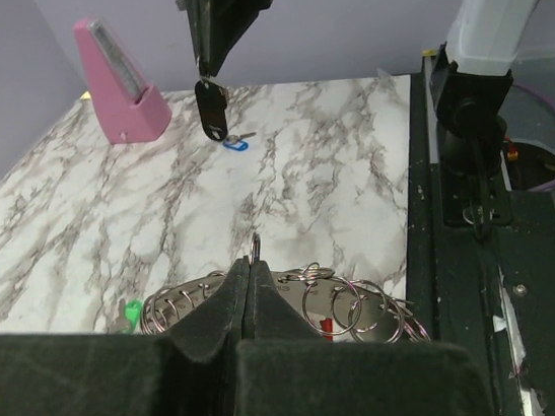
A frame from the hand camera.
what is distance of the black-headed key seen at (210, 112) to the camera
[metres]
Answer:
0.281
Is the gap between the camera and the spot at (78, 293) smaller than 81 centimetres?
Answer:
Yes.
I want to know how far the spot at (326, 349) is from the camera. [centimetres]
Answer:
3.3
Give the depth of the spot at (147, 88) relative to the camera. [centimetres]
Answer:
70.8
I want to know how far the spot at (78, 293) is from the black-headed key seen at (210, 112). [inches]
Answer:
13.3
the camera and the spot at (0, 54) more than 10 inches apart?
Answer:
Yes.
